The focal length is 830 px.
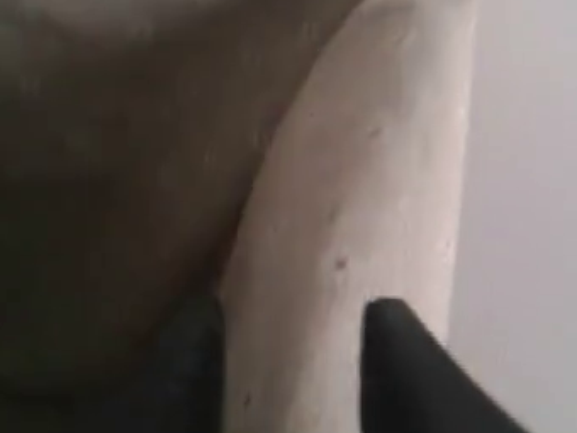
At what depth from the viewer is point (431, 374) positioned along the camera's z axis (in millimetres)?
96

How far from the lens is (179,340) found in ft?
0.339

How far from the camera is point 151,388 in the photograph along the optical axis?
92 mm

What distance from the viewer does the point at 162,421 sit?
8.6 cm

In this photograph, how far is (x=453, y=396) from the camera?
0.302ft

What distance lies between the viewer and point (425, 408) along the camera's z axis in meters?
0.089
